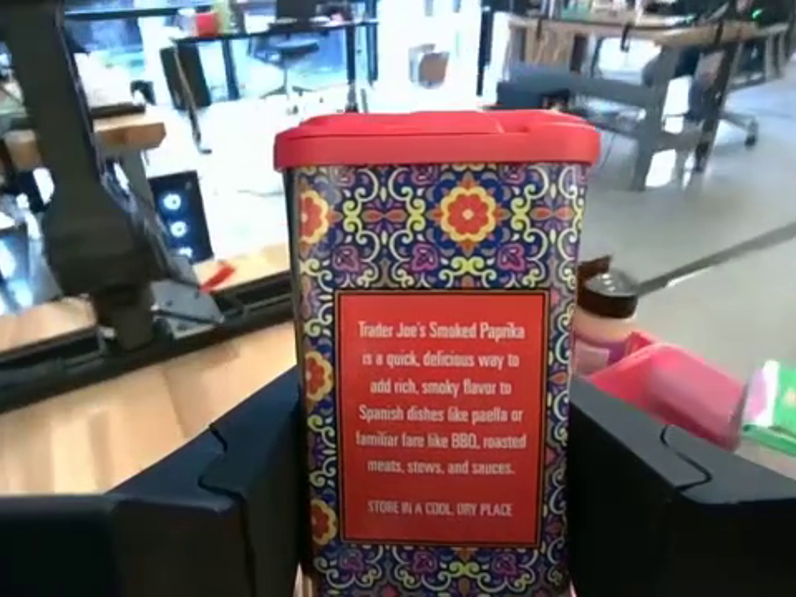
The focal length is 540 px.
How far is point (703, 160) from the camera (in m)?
3.26
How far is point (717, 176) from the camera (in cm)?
323.7
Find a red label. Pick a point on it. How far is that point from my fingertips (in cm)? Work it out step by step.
Where the fingertips would meet: pixel (432, 389), depth ≈ 10.9 cm
Red label: pixel (440, 347), depth ≈ 7.6 cm
Ahead = object depth - fingertip depth = 7.6 - 10.9 = -3.3 cm
Right of the fingertips ≈ -0.2 cm
Down from the fingertips ≈ -1.1 cm
Total distance = √(ahead² + right² + down²) = √((-3.3)² + (-0.2)² + (-1.1)²) = 3.5 cm
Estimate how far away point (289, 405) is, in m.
0.08
